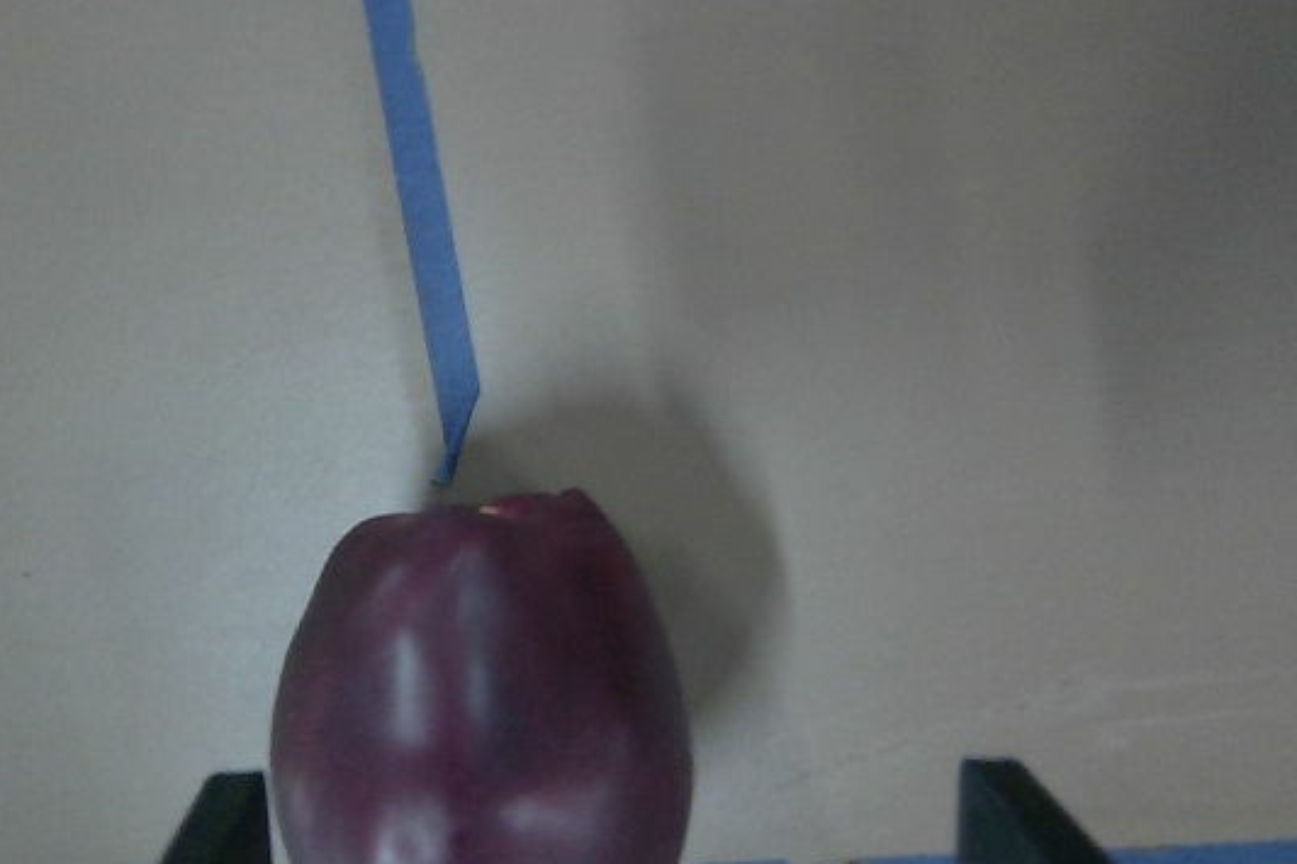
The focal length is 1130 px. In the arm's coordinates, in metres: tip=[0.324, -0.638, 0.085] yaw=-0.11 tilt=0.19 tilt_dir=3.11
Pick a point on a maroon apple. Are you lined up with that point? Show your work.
Maroon apple: pixel (483, 741)
Spot straight below the gripper: (636, 684)
Gap right in the picture ~ -0.025 m
Gap up in the picture ~ -0.006 m
Picture right, in the arm's axes = (cos(yaw), sin(yaw)) = (cos(-0.11), sin(-0.11)) = (0.994, -0.110)
Picture up, in the arm's axes = (-sin(yaw), cos(yaw)) = (0.110, 0.994)
Move = gap right * picture right + gap up * picture up = -0.025 * (0.994, -0.110) + (-0.006) * (0.110, 0.994) = (-0.026, -0.003) m
Goal = tip + move = (0.324, -0.638) + (-0.026, -0.003) = (0.298, -0.641) m
Length of the move = sqrt((-0.026)**2 + (-0.003)**2) = 0.026 m
Lined up (within 0.02 m)? 0.026 >= 0.02, so no
